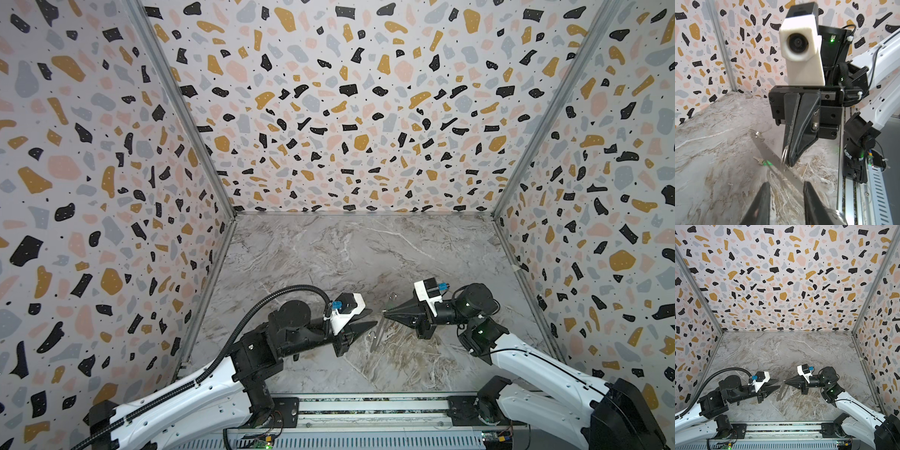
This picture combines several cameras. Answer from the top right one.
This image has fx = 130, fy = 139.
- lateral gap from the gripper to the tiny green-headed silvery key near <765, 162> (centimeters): 7.6 to the left
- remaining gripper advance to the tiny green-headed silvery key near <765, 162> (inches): 10.4
